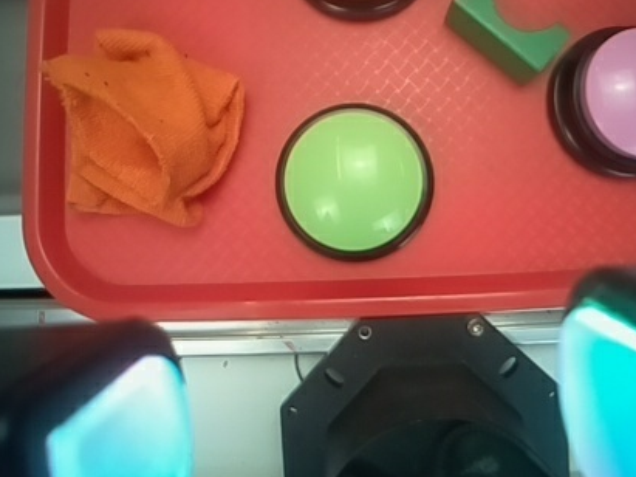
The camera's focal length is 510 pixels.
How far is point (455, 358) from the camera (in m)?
0.260
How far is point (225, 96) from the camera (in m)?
0.264
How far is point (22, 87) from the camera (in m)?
0.292
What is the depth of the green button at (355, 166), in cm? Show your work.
Real size: about 7.6 cm
Opposite edges: (355, 106), (355, 257)
Size in pixels = 257 - 106 = 151 px
Distance = focal length * real size / size in pixels = 510 * 7.6 / 151 = 25.7 cm
